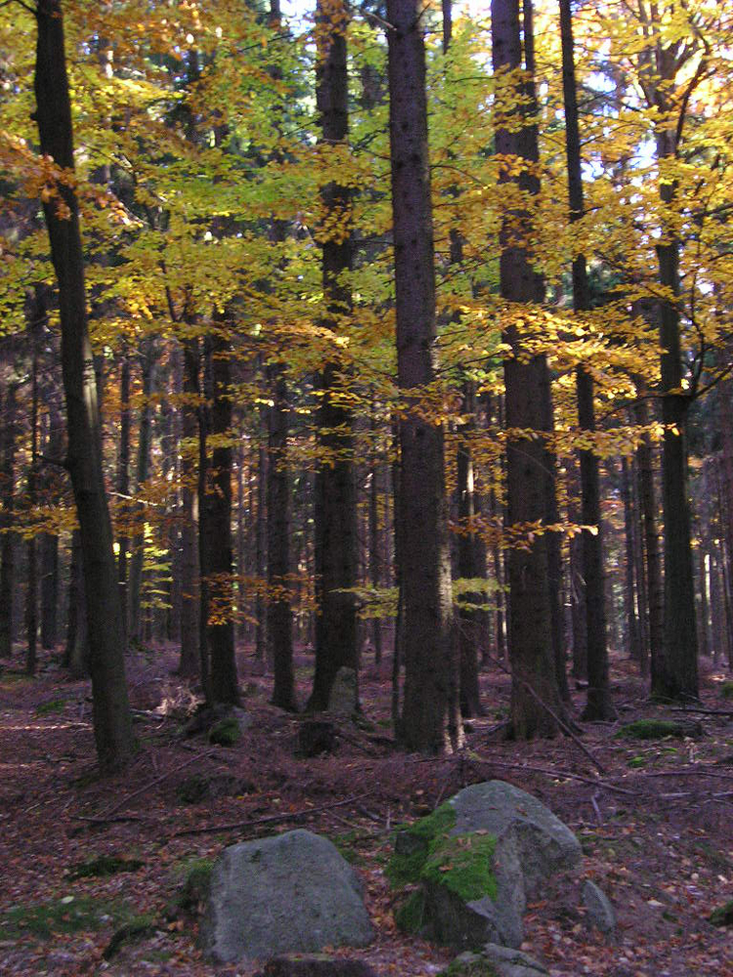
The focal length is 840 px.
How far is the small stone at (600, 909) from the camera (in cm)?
524.8
